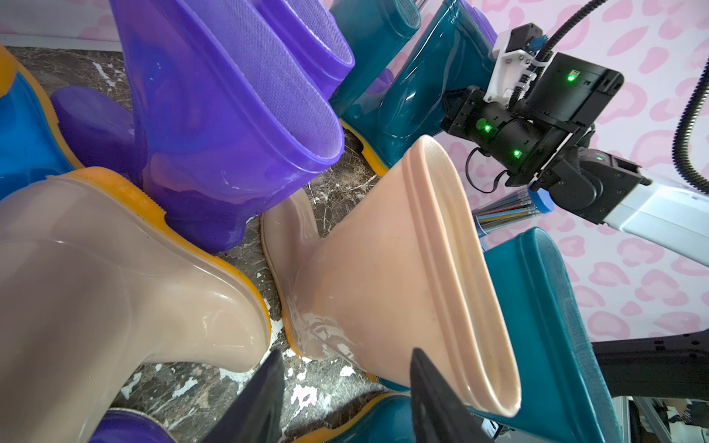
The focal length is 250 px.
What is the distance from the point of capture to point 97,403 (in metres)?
0.144

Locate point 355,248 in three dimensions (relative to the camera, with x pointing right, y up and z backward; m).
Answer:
(0.008, -0.022, -0.213)

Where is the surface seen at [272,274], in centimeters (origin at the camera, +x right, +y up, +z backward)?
(-10.3, -7.0, -34.9)

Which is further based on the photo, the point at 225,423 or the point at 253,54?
the point at 253,54

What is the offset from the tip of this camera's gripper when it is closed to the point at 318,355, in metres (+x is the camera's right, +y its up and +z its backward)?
(-0.034, -0.101, -0.203)

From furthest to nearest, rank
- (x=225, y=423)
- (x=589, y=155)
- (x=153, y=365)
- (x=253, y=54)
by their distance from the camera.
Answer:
(x=589, y=155), (x=153, y=365), (x=253, y=54), (x=225, y=423)

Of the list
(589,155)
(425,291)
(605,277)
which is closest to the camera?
(425,291)

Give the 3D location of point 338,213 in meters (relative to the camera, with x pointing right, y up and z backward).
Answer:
(-0.014, 0.013, -0.468)

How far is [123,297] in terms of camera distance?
0.170 m

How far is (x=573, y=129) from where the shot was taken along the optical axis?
0.277 meters

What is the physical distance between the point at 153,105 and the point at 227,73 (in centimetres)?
8.4

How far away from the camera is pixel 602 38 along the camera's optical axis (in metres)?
0.474

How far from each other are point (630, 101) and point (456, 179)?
0.573 metres

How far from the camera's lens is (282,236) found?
1.124ft

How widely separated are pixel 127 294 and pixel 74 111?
0.225 metres

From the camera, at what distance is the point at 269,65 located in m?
0.129

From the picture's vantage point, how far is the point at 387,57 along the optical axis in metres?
0.301

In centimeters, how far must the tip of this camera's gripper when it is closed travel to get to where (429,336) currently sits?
7.8

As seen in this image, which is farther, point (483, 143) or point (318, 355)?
point (483, 143)

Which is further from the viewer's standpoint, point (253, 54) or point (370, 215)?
point (370, 215)

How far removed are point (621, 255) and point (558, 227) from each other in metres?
0.121

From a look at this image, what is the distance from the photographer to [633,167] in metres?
0.276

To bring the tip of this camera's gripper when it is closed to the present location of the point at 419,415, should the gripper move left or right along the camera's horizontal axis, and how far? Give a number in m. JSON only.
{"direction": "right", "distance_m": 0.024}

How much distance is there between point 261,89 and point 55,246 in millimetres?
154

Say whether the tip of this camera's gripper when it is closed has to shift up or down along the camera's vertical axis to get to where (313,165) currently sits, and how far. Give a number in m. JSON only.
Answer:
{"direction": "up", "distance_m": 0.078}

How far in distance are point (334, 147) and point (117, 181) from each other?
194 mm

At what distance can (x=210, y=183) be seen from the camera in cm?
18.2
